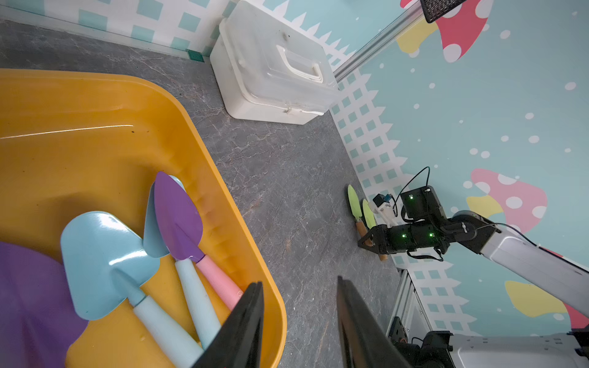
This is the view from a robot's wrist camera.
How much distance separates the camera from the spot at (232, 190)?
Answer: roughly 356 mm
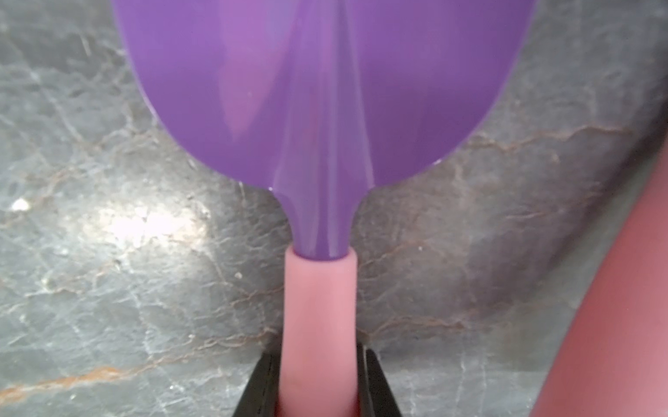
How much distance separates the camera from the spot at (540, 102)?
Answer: roughly 73 mm
